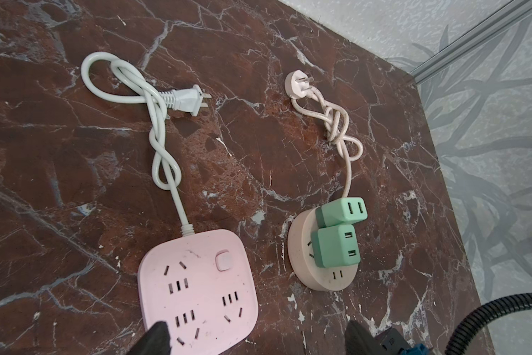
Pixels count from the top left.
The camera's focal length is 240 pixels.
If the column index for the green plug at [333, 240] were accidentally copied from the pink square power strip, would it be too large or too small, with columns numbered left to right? too small
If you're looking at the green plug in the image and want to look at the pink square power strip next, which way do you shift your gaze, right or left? left
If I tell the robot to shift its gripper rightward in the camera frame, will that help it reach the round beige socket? yes
